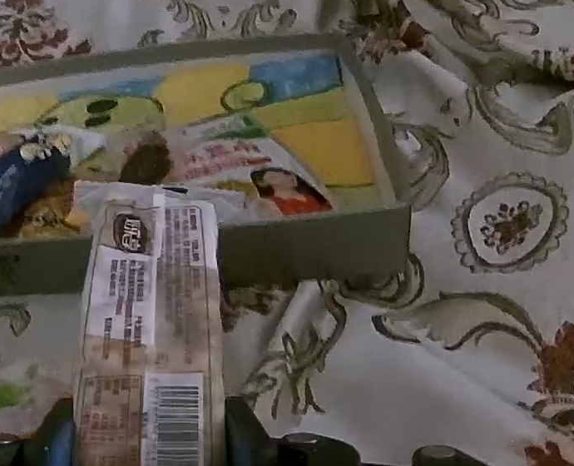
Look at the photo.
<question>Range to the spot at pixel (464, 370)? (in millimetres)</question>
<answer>230 millimetres</answer>
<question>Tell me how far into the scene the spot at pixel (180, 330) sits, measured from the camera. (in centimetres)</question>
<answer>15 centimetres</answer>
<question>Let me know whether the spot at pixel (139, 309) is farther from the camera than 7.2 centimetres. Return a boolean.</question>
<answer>true</answer>
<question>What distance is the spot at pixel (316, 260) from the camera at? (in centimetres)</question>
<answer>27 centimetres</answer>
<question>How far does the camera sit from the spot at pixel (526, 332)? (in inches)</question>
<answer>9 inches</answer>
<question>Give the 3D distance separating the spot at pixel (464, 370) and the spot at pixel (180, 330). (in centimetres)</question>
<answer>13 centimetres</answer>
